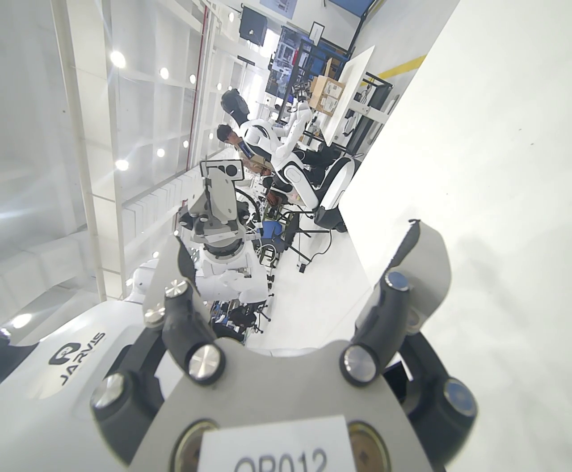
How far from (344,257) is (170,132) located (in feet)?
17.56

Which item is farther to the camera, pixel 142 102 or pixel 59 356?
pixel 142 102

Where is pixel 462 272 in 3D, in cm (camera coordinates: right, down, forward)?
(20.0, 5.5, 23.3)

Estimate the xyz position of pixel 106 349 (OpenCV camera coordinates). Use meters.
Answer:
(-0.294, 0.199, 0.316)

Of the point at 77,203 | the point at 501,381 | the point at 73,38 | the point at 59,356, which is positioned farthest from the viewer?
the point at 77,203

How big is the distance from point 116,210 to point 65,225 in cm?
77.2

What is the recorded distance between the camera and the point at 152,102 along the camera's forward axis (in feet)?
13.91

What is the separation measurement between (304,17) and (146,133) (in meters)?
4.21

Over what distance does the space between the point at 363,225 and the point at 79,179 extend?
482.3cm

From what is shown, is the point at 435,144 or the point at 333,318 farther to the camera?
the point at 333,318

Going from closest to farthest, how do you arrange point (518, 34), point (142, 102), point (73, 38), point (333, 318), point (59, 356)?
point (518, 34) → point (59, 356) → point (333, 318) → point (73, 38) → point (142, 102)

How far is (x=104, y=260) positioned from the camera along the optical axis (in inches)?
171.95

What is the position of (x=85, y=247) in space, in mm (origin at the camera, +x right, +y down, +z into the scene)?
(-4041, 451, 3907)

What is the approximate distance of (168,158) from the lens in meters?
5.33

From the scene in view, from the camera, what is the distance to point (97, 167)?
3416mm

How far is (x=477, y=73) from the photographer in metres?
0.30

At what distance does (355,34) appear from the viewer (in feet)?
13.95

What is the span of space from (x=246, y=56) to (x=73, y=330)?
257.02 inches

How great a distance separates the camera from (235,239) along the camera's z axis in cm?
30.0

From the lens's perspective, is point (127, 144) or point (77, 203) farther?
point (127, 144)

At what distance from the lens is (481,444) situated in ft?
0.55

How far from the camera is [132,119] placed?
394.8 centimetres

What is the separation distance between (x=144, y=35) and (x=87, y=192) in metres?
3.00
